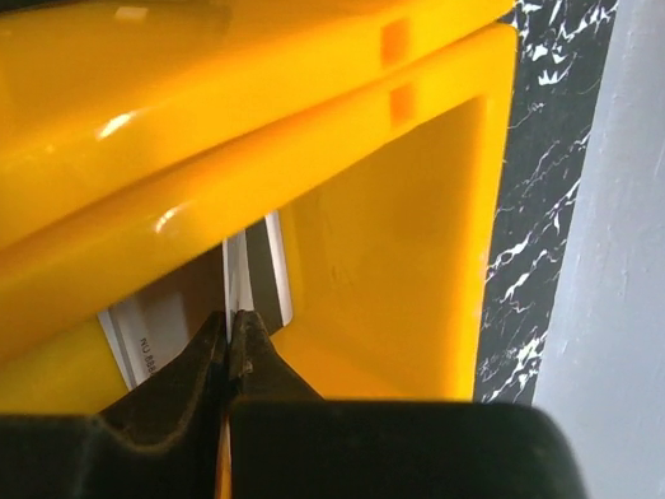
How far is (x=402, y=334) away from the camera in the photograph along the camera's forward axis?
15.6 cm

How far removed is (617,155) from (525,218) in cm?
10.1

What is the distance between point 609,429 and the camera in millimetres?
517

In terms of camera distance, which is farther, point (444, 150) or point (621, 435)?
point (621, 435)

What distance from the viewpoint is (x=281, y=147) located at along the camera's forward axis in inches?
2.84

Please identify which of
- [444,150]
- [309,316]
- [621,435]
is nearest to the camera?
[444,150]

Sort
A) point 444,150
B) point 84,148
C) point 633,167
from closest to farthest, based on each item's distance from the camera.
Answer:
point 84,148
point 444,150
point 633,167

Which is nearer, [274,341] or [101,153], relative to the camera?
[101,153]

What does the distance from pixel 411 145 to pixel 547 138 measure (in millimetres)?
241

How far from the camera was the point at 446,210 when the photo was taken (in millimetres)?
124

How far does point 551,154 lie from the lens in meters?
0.348

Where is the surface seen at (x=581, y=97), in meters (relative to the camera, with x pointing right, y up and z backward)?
(0.146, 0.090, -0.349)

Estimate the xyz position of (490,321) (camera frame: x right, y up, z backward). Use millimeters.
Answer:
(102, -47, -377)

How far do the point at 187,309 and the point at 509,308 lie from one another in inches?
11.14

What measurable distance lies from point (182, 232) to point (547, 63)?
0.282 meters

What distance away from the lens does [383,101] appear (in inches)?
3.24

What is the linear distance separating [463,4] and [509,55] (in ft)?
0.059

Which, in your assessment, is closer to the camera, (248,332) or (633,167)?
(248,332)

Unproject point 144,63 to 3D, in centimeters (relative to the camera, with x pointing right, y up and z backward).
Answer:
(-2.3, 2.3, -6.6)

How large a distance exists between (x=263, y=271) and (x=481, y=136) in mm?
87

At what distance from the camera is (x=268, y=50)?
0.220ft

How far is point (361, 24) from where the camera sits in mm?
76

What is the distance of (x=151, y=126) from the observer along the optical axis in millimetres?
58
